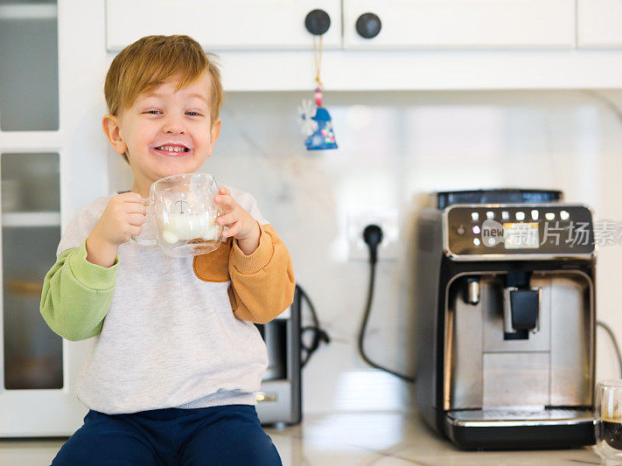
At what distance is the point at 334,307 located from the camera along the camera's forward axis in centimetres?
136

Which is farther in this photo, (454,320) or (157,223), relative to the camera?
(454,320)

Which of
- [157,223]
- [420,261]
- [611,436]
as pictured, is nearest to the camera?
[157,223]

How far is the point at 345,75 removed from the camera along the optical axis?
3.56ft

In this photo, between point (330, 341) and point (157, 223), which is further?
point (330, 341)

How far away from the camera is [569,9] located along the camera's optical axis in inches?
42.1

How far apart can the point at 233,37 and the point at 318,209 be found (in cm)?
42

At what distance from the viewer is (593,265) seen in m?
1.06

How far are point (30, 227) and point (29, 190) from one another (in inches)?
2.4

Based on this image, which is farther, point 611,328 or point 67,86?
point 611,328

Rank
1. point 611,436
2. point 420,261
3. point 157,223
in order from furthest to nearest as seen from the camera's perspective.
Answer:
point 420,261, point 611,436, point 157,223

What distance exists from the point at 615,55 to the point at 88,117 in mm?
853

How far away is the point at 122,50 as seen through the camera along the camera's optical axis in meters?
1.03

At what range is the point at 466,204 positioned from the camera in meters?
1.08

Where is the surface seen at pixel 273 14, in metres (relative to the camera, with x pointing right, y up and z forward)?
(-0.06, 0.34, 1.06)

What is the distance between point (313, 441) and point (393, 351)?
0.93 feet

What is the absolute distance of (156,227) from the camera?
814mm

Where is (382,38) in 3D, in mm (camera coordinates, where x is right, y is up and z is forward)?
(113, 306, 1065)

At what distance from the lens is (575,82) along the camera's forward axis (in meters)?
1.10

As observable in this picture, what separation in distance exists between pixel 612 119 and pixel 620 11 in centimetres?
33

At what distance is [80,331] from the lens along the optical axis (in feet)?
2.91

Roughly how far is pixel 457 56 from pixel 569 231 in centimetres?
33

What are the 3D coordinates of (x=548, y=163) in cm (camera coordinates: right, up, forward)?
(48, 14, 136)
